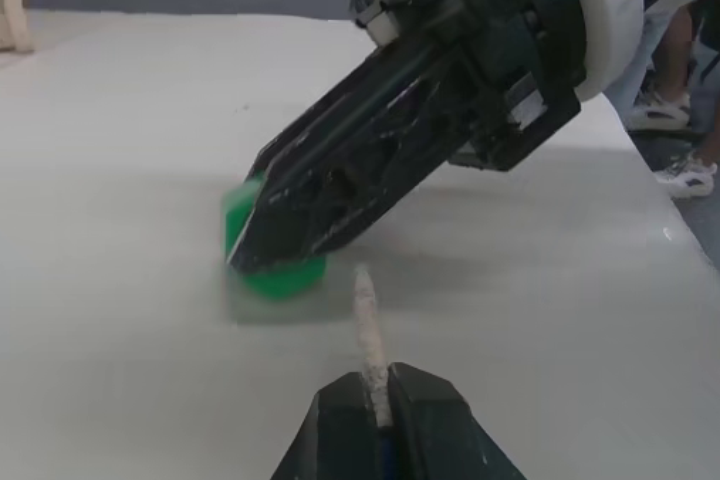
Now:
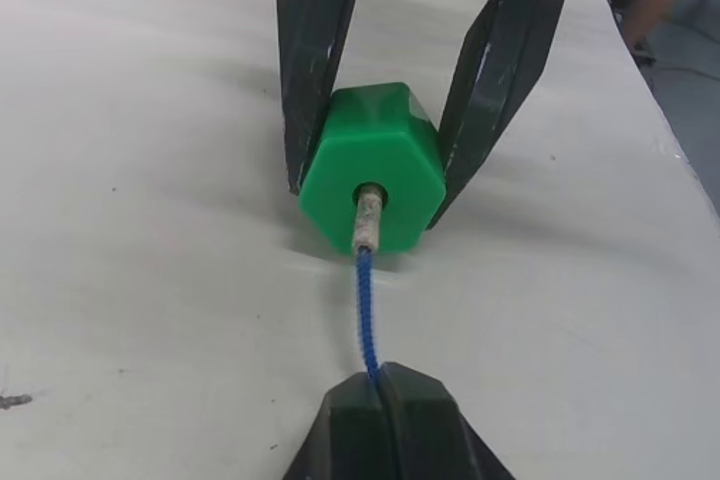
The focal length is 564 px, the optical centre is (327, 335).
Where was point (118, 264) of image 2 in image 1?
[139, 408]
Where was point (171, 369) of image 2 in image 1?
out of view
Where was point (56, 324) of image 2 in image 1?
[81, 467]
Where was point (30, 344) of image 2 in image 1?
out of view
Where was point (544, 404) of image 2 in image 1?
out of view
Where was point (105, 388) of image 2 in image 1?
out of view
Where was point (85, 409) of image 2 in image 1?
out of view
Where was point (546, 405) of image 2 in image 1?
out of view
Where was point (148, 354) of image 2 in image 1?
out of view
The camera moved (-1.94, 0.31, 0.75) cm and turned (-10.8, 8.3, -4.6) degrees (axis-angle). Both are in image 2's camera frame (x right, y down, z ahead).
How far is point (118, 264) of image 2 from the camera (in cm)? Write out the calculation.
Same point in image 1: (139, 408)
Lens distortion: small
Without the rotation = (139, 408) rotated by (10.8, -8.3, 4.6) degrees = (43, 283)
Disparity in x = 43 - 118 = -75 px
Pixels from centre = 43 - 327 = -284 px
Depth = (focal length × move right - pixels from centre × move ahead) / disparity = (564 × (-1.94) - (-284) × 0.75) / (-75) = (-1094.16 - (-213)) / (-75) = -881.16 / (-75) = 11.7 cm
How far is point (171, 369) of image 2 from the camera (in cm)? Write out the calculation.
Same point in image 1: out of view, so can't triangulate
Depth by eye ≈ 10.2 cm
